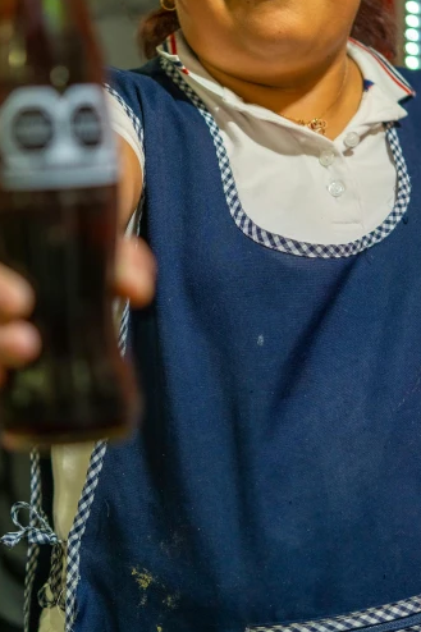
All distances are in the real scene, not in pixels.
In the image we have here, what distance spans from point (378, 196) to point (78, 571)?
19.9 inches

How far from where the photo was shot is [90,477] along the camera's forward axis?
43.5 inches

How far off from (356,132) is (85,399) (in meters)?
0.69

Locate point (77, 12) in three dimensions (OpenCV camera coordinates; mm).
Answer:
(-79, -180, 651)

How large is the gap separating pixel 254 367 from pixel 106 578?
0.26 metres

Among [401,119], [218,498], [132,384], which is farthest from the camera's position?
[401,119]

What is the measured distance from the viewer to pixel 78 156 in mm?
612

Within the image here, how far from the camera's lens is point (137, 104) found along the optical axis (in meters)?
1.15

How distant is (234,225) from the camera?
3.68ft

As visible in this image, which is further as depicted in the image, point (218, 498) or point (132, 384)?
point (218, 498)

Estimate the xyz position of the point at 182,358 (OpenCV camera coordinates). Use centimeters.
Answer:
(-3, 4, 108)

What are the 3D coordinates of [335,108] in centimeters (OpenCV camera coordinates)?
(15, -24, 129)

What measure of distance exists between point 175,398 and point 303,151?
32 centimetres

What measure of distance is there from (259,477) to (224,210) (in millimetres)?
268

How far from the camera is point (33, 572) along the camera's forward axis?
4.13ft

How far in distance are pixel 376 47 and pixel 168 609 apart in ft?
2.77

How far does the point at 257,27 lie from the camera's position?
1.15 metres

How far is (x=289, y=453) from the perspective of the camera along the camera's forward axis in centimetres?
109

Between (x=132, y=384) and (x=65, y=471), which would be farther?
(x=65, y=471)

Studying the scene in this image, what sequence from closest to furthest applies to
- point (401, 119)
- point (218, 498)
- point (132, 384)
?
point (132, 384) < point (218, 498) < point (401, 119)

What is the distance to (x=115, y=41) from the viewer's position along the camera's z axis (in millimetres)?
2466

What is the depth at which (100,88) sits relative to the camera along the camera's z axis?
64 centimetres
